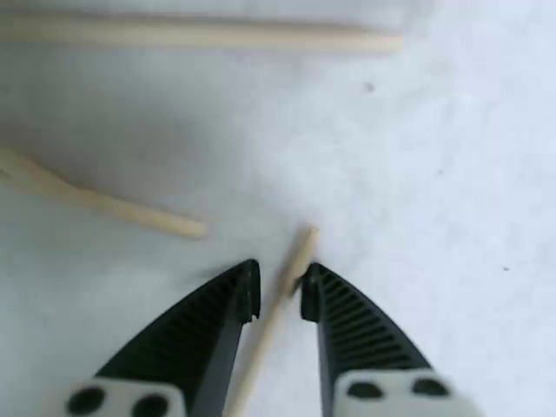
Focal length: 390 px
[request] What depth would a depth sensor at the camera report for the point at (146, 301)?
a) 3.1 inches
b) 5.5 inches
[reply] b
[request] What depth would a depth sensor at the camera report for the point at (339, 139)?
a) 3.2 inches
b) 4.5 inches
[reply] b
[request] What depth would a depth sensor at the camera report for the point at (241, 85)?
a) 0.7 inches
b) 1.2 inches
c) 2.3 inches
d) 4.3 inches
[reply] d
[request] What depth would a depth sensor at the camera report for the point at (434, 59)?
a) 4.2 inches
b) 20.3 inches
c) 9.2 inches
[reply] a
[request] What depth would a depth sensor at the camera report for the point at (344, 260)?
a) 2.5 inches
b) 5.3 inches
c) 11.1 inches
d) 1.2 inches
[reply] b
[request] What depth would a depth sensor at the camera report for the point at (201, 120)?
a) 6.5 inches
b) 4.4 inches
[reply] b
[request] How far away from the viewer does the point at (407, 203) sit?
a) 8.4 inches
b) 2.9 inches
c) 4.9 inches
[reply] c
